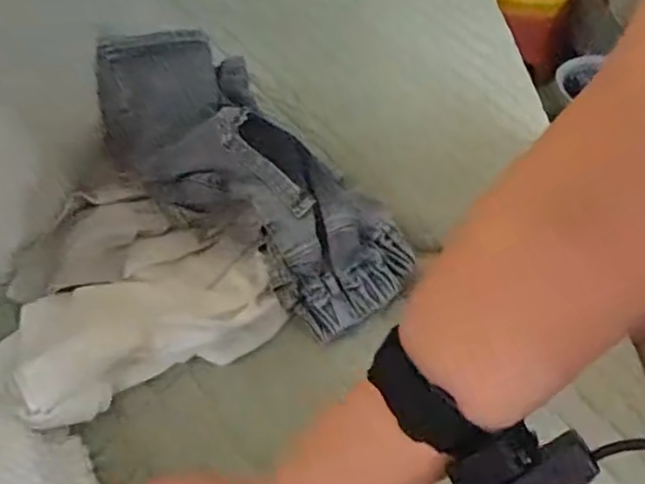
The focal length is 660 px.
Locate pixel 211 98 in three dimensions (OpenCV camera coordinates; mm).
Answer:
(-116, -149, 688)

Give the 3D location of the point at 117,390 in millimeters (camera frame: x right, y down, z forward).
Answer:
(-173, 125, 559)

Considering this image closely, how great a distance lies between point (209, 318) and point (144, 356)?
63mm

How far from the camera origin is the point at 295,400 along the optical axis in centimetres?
57.8

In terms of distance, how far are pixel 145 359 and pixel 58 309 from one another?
89 mm

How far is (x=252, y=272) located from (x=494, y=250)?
15.23 inches

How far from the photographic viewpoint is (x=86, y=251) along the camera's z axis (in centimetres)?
62.7

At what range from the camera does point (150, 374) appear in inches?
22.47

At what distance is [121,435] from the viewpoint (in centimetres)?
53.4

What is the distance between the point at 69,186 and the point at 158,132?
10.4cm

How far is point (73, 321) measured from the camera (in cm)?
55.2

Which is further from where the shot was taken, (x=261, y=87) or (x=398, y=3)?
(x=398, y=3)

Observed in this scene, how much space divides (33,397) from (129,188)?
0.814 ft

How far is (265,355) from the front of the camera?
0.599 meters

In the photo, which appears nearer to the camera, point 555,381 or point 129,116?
point 555,381

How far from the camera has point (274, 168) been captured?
641 mm

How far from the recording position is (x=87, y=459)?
0.516 meters

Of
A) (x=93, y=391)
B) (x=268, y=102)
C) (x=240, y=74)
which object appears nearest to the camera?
(x=93, y=391)

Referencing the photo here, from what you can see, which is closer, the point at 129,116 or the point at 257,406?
the point at 257,406

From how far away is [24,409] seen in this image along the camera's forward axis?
0.501 metres

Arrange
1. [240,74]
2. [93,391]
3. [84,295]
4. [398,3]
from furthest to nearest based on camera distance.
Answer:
[398,3], [240,74], [84,295], [93,391]

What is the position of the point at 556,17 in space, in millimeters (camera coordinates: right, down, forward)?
(540, -520, 1533)

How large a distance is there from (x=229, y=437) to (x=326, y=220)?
0.212 m
